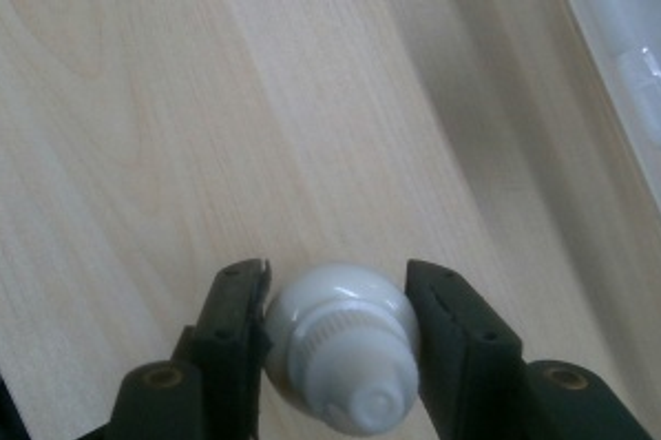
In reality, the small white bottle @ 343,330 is 2.6 centimeters wide.
